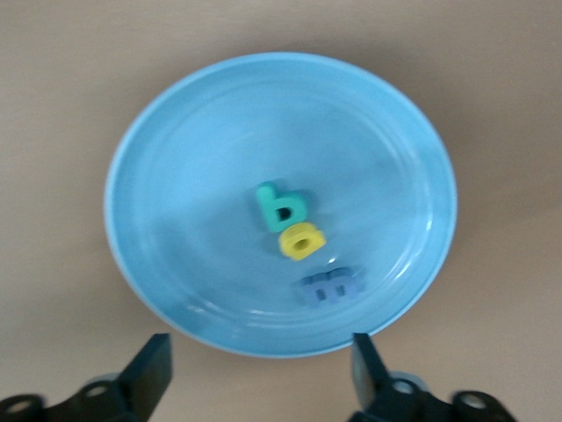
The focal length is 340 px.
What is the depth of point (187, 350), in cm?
26.6
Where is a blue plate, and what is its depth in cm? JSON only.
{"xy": [311, 125], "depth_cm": 18.2}
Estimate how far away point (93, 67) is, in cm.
17.1
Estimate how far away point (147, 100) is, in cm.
18.0
